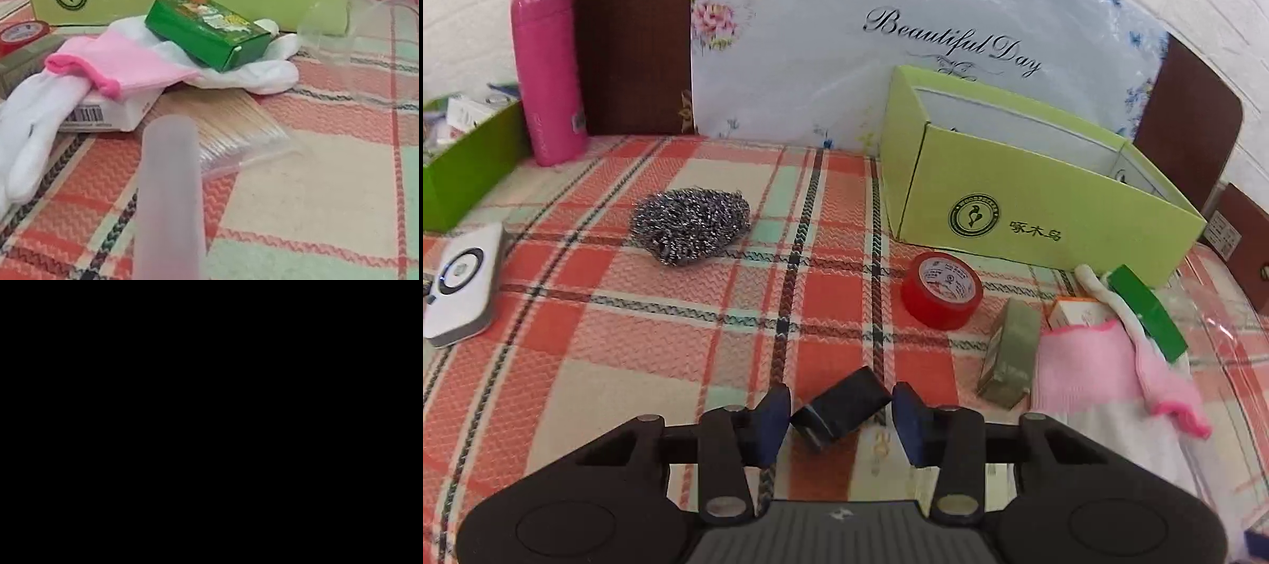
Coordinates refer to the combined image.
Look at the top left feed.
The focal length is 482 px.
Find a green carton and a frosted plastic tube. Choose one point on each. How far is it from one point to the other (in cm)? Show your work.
Green carton: at (204, 31), depth ~ 27.6 cm
Frosted plastic tube: at (170, 240), depth ~ 15.5 cm
Difference in the image plane ~ 11.0 cm
Depth difference = 27.6 - 15.5 = 12.1 cm
Total distance = sqrt(difference in the image plane**2 + depth difference**2) = sqrt(11.0**2 + 12.1**2) = 16.4 cm
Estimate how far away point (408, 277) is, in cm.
17.1
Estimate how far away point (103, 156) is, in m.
0.253
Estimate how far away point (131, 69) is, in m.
0.243
